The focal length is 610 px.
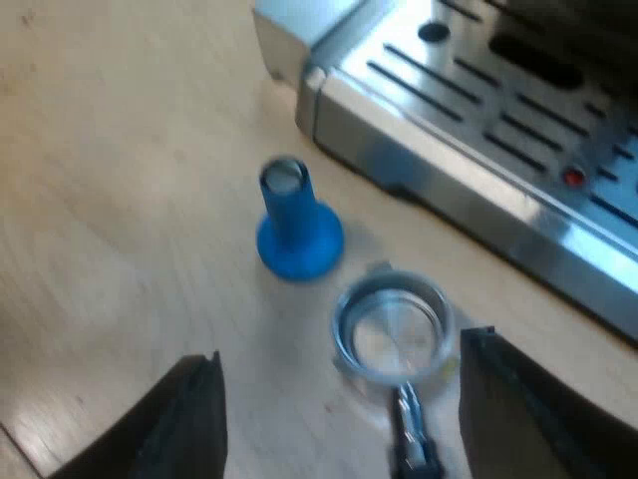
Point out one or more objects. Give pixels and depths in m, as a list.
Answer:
- loose metal holder [391,329]: 0.312 m
- blue tamper [297,225]: 0.316 m

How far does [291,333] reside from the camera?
335 millimetres

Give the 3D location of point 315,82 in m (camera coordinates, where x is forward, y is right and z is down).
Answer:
(0.346, -0.007, -0.095)

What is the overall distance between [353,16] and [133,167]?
6.62 inches

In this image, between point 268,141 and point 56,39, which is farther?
point 56,39

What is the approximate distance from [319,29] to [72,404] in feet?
0.83

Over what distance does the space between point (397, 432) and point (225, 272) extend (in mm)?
136

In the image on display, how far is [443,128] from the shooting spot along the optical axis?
32.0cm

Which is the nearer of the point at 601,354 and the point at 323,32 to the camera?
the point at 601,354

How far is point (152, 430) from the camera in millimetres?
88

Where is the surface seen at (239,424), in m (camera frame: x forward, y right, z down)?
(0.314, -0.045, 0.090)

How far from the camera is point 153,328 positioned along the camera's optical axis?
0.34m

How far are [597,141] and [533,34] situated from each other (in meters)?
0.08

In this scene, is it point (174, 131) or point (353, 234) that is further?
point (174, 131)

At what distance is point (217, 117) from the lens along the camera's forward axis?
1.342ft

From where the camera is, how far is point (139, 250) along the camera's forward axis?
0.37 metres

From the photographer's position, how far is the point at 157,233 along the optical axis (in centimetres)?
37.1

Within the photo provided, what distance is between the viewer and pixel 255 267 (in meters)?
0.35
